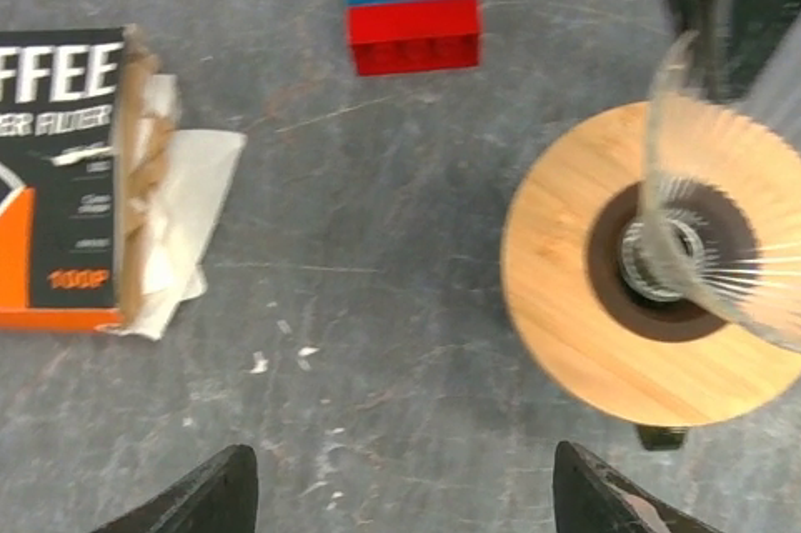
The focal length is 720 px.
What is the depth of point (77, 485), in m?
0.36
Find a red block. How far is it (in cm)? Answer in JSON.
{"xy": [417, 35], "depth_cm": 34.0}
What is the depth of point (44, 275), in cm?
31.6
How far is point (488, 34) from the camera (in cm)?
36.9
